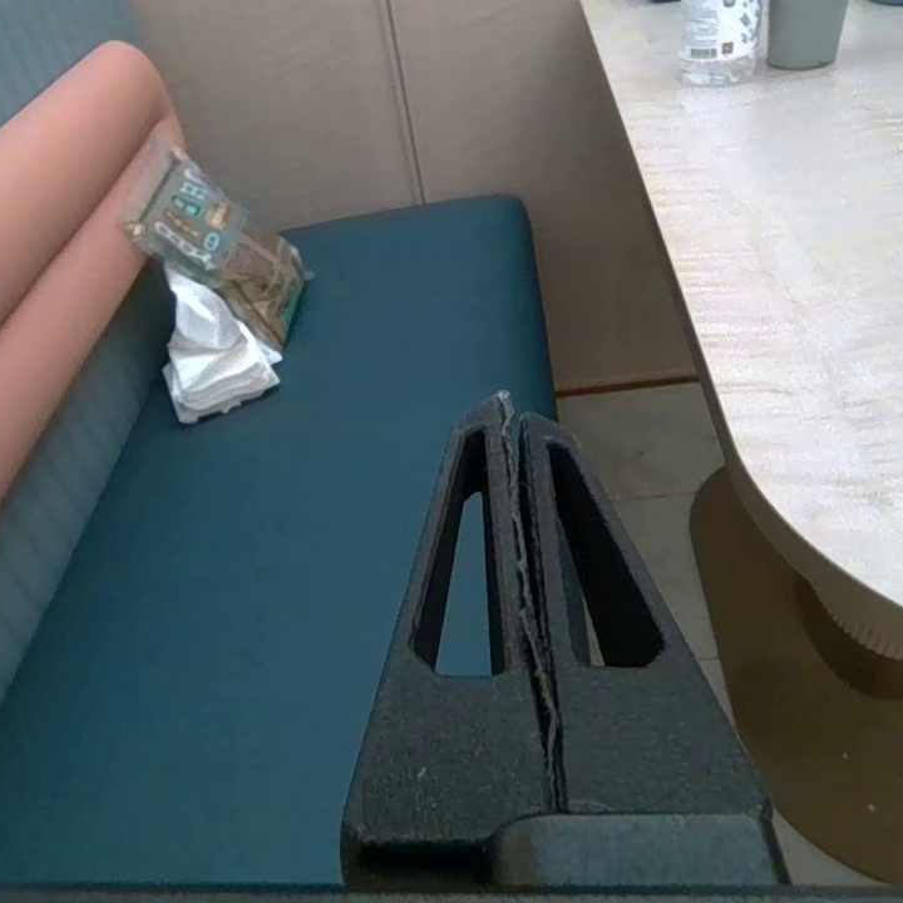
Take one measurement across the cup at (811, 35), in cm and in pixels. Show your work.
Physical size ≈ 6.5 cm
Opposite edges: (768, 35), (839, 35)
Apparent size = 839 − 768 = 71 px
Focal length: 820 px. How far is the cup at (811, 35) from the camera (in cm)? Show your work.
Depth = focal length × physical size / apparent size = 820 × 6.5 / 71 = 75.1 cm
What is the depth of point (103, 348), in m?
1.039
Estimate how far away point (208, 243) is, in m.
1.131
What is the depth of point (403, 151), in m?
1.513
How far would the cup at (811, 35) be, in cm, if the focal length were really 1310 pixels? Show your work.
Depth = focal length × physical size / apparent size = 1310 × 6.5 / 71 = 119.9 cm
